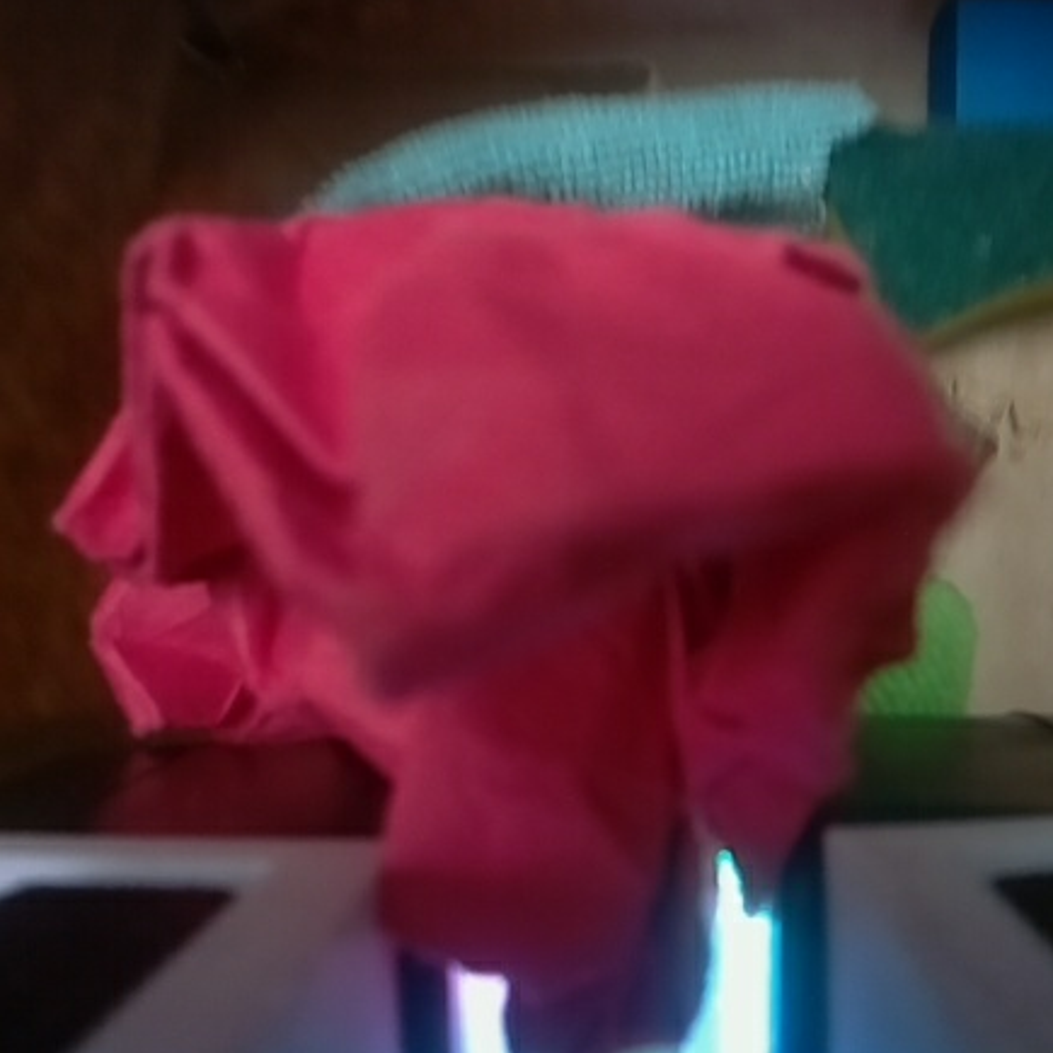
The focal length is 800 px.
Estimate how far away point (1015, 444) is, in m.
0.167
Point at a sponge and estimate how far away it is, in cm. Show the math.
Location: (974, 223)
Edges: (992, 127), (992, 315)
Apparent size = 315 - 127 = 188 px
Physical size ≈ 3.5 cm
Distance = focal length × physical size / apparent size = 800 × 3.5 / 188 = 14.9 cm
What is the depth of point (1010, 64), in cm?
14.8
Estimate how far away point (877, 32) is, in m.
0.167
